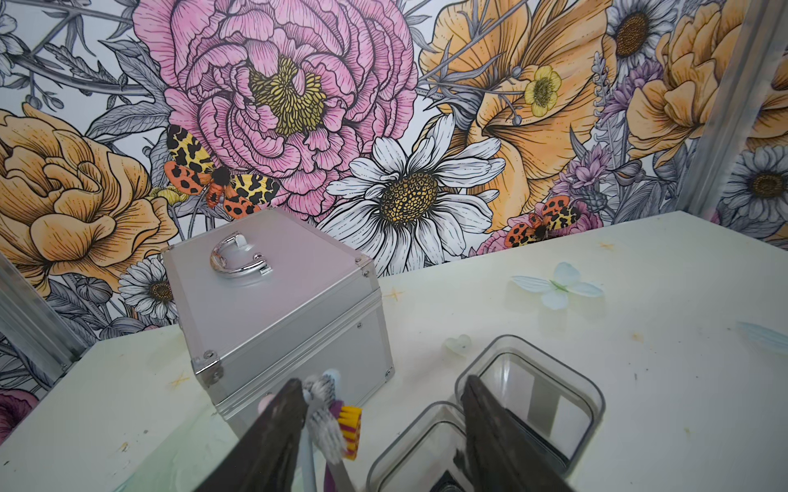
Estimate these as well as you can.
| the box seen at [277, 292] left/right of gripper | left |
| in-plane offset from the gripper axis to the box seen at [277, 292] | left 9.5 centimeters, then down 6.3 centimeters |
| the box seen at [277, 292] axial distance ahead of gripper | 13.6 centimeters |
